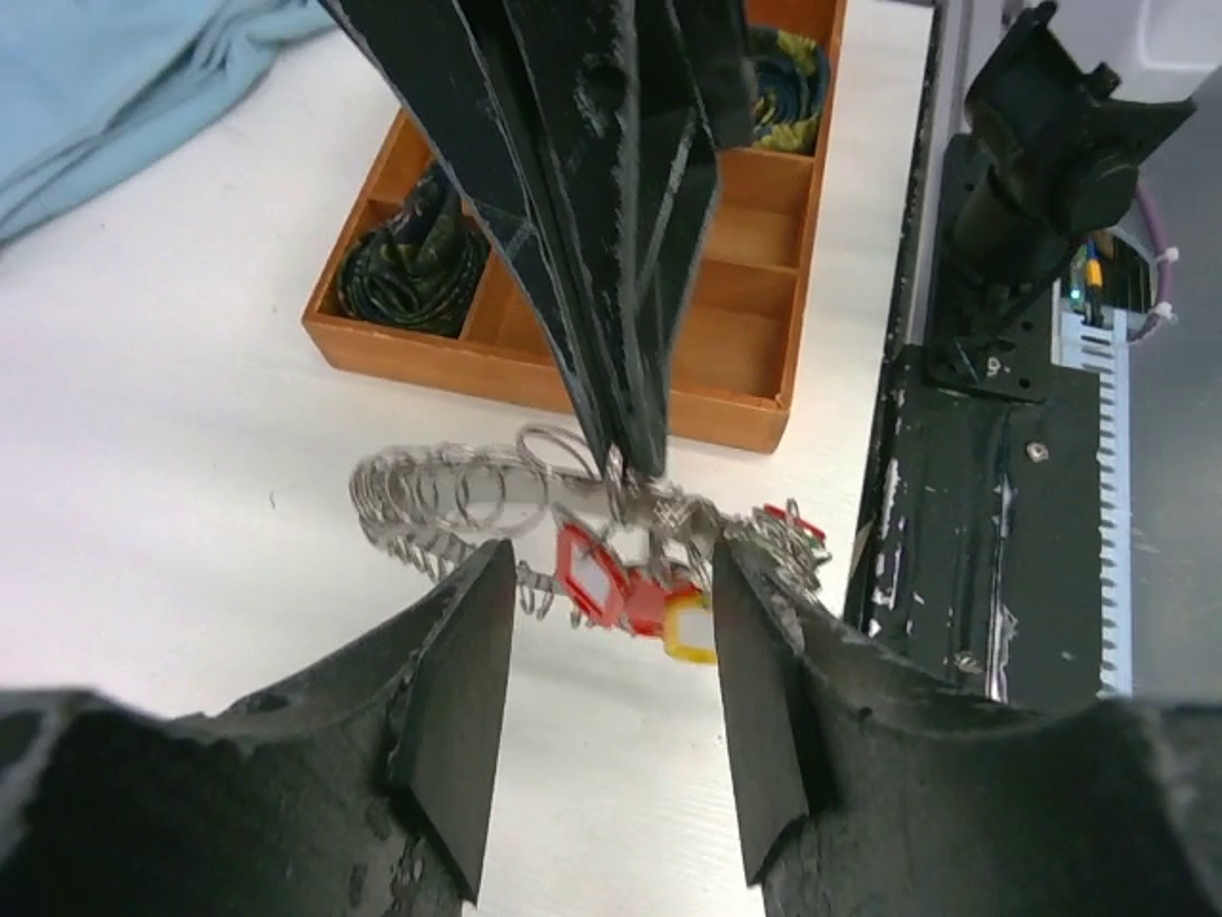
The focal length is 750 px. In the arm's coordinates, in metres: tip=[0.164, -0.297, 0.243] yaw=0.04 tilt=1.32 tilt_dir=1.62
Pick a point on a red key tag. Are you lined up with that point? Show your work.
Red key tag: pixel (592, 574)
Where the gripper would land if lowered straight down: (615, 604)
Offset right in the picture ≈ -0.006 m
Offset up in the picture ≈ 0.006 m
Picture right, in the arm's axes = (cos(yaw), sin(yaw)) = (cos(0.04), sin(0.04)) = (0.999, 0.040)
Picture up, in the arm's axes = (-sin(yaw), cos(yaw)) = (-0.040, 0.999)
Move = offset right · picture right + offset up · picture up = -0.006 · (0.999, 0.040) + 0.006 · (-0.040, 0.999) = (-0.006, 0.006) m
New position = tip + move = (0.164, -0.297) + (-0.006, 0.006) = (0.158, -0.291) m
Distance to move = √((-0.006)² + 0.006²) = 0.008 m
Lined up (within 0.02 m)? 0.008 < 0.02, so yes
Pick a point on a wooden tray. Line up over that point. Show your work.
Wooden tray: pixel (736, 354)
Where the gripper would land if lowered straight down: (615, 604)
Offset right in the picture ≈ 0.066 m
Offset up in the picture ≈ 0.192 m
Picture right, in the arm's axes = (cos(yaw), sin(yaw)) = (cos(0.04), sin(0.04)) = (0.999, 0.040)
Picture up, in the arm's axes = (-sin(yaw), cos(yaw)) = (-0.040, 0.999)
Move = offset right · picture right + offset up · picture up = 0.066 · (0.999, 0.040) + 0.192 · (-0.040, 0.999) = (0.058, 0.194) m
New position = tip + move = (0.164, -0.297) + (0.058, 0.194) = (0.222, -0.103) m
Distance to move = √(0.058² + 0.194²) = 0.202 m
Lined up before moving (within 0.02 m)? 0.202 ≥ 0.02, so no
